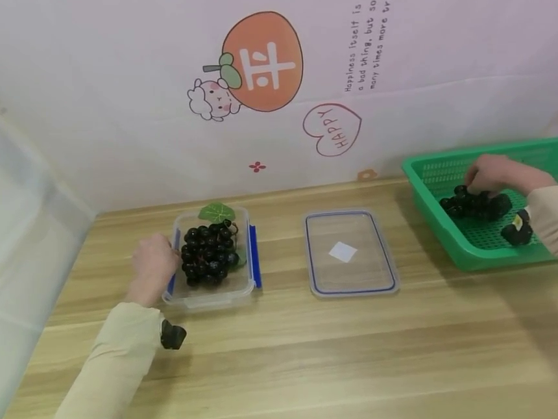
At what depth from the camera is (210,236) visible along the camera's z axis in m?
0.540

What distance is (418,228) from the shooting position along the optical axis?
0.615 m

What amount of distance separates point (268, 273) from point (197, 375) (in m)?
0.205

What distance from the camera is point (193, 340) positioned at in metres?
0.471

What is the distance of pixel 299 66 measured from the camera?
489 mm

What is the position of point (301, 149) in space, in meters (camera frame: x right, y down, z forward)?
(0.045, -0.134, 0.630)

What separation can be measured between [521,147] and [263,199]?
0.513 meters

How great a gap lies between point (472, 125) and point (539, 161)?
0.564 ft

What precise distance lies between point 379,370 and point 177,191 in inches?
21.21

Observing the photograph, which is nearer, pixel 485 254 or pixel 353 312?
pixel 485 254

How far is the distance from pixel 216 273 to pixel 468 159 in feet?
1.765

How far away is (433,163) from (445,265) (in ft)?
0.729

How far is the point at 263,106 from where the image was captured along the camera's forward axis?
537 mm

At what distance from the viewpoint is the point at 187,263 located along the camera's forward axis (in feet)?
1.769

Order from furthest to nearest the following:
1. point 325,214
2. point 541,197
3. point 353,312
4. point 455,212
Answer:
point 325,214 → point 455,212 → point 353,312 → point 541,197

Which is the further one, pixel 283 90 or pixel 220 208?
pixel 220 208

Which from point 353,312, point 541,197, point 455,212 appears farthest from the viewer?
point 455,212

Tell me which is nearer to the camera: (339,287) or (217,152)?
(339,287)

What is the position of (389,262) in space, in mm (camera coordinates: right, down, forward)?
(191, 102, 540)

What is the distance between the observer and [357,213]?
2.103 feet

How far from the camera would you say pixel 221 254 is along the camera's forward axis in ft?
1.757

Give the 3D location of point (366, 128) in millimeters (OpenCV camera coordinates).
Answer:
(169, -174, 609)

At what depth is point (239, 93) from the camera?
514 millimetres
